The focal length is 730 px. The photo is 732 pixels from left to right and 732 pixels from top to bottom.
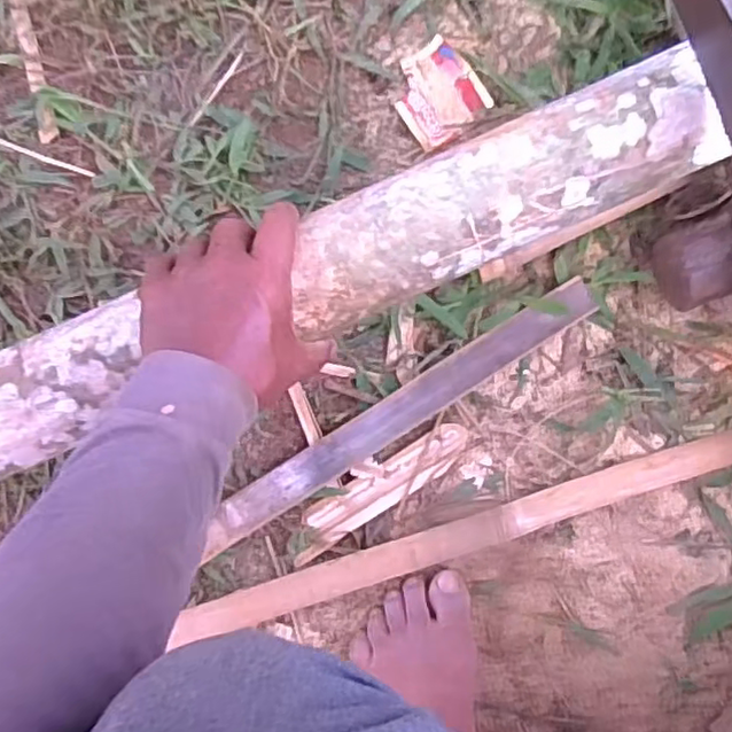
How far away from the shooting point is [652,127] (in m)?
0.445

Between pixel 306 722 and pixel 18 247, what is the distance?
0.602 metres

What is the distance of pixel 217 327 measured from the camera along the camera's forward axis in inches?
17.23

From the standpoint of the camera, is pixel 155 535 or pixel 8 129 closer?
pixel 155 535

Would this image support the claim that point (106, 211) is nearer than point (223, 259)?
No

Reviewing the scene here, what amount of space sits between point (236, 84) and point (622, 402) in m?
0.462

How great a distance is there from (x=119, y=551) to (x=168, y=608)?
0.041 m

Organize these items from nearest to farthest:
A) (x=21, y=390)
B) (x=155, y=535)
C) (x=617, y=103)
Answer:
(x=155, y=535), (x=617, y=103), (x=21, y=390)

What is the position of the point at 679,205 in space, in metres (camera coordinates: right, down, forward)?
(0.287, -0.144, 0.639)

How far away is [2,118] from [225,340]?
0.457m

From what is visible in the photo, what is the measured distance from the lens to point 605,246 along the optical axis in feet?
2.129

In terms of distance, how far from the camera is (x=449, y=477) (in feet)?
2.072

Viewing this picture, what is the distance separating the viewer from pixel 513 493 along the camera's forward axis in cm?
61.1

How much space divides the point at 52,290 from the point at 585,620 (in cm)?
55.7

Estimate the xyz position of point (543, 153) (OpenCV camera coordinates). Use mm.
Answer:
(114, -132, 454)

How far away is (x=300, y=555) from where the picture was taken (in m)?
0.628

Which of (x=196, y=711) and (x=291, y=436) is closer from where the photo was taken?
(x=196, y=711)

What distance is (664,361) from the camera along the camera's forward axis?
61.4cm

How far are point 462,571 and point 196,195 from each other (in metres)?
0.415

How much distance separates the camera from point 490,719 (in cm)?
58.8

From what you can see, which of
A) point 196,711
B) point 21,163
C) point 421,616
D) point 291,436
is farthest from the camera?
point 21,163

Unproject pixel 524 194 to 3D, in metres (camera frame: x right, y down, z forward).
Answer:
(0.103, -0.107, 0.456)

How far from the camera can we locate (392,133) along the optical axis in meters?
0.694
